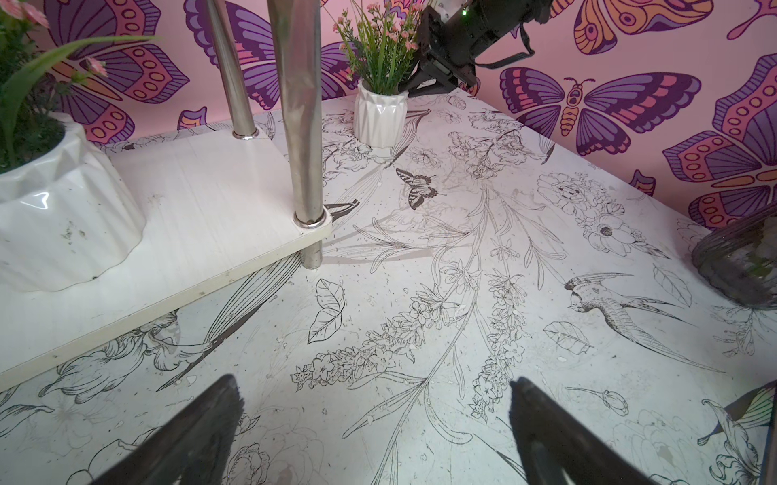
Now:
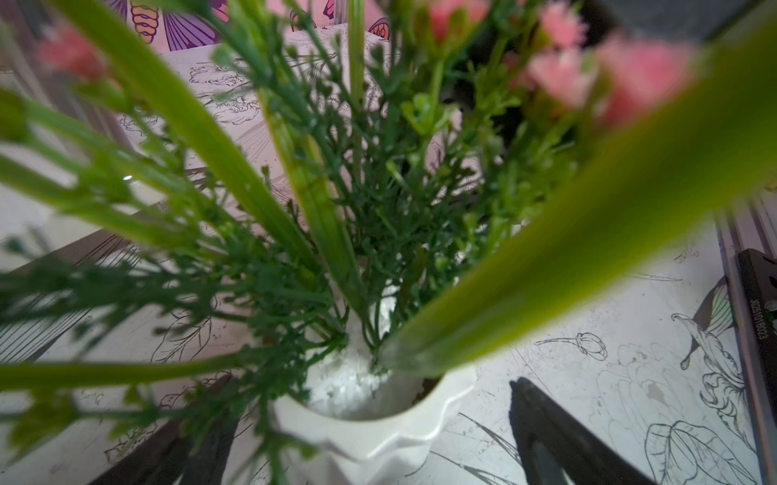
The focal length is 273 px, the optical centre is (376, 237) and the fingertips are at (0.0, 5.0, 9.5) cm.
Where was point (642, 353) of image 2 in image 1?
[661, 421]
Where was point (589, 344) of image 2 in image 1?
[613, 401]
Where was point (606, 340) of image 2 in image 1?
[629, 402]
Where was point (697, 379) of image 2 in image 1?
[711, 456]
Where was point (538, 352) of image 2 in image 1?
[567, 394]
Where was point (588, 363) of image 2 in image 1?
[609, 415]
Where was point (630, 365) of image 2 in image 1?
[648, 427]
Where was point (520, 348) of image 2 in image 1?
[552, 388]
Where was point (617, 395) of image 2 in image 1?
[629, 445]
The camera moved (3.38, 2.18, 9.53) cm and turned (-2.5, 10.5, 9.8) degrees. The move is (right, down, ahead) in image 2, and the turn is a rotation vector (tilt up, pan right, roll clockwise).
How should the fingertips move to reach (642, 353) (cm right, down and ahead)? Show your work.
In image 1: (661, 421)
Lens distortion: small
With the camera's turn undone = (661, 421) rotated by (2.5, -10.5, -9.8) degrees = (588, 340)
Disparity in x = 588 - 642 = -54 px
Pixels from centre = 588 - 376 = 212 px
Depth = (focal length * move right - pixels from centre * move ahead) / disparity = (273 * 3.38 - 212 * 9.53) / (-54) = (922.74 - 2020.36) / (-54) = -1097.62 / (-54) = 20.3 cm
Right of the camera ≈ 19.8 cm
Down from the camera ≈ 8.2 cm
Offset = (right, down, depth) - fingertips = (19.8, 8.2, 20.3) - (0.0, 5.0, 9.5) = (19.8, 3.2, 10.8) cm
If I closed now, would that point be between the fingertips? no
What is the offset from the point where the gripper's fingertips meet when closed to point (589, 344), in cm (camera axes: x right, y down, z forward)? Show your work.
In image 1: (613, 401)
Lens distortion: small
With the camera's turn undone = (613, 401) rotated by (2.5, -10.5, -9.8) degrees = (552, 333)
Disparity in x = 552 - 589 = -37 px
Pixels from centre = 552 - 376 = 176 px
Depth = (focal length * move right - pixels from centre * move ahead) / disparity = (273 * 3.38 - 176 * 9.53) / (-37) = (922.74 - 1677.28) / (-37) = -754.54 / (-37) = 20.4 cm
Right of the camera ≈ 16.0 cm
Down from the camera ≈ 7.6 cm
Offset = (right, down, depth) - fingertips = (16.0, 7.6, 20.4) - (0.0, 5.0, 9.5) = (16.0, 2.6, 10.9) cm
If I closed now, would that point be between the fingertips? no
